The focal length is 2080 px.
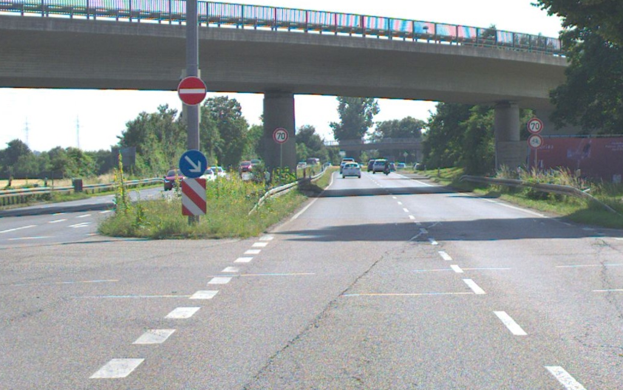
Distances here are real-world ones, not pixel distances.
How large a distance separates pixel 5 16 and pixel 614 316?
177 feet

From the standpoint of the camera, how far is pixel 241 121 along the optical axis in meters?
42.9

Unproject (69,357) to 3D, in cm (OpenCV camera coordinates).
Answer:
(-190, 127, 1643)

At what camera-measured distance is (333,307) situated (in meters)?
22.1

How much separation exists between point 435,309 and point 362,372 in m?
6.32

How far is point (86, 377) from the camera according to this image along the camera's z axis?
1487 centimetres

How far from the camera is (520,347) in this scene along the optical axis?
17.1 m

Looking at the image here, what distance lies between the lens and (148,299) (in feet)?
76.5

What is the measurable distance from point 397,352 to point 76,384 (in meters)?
3.31

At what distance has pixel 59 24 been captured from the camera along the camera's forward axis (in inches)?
2935

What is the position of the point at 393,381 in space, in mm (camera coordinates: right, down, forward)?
(572, 1288, 14453)

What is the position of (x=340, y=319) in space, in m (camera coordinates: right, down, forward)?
(0.29, 1.21, 20.38)

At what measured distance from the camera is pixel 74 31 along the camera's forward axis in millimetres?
77040

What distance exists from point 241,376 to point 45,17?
60.2m

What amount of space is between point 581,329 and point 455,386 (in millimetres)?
5025

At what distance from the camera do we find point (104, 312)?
841 inches

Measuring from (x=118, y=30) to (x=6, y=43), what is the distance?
4232 millimetres

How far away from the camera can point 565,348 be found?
16.8 m
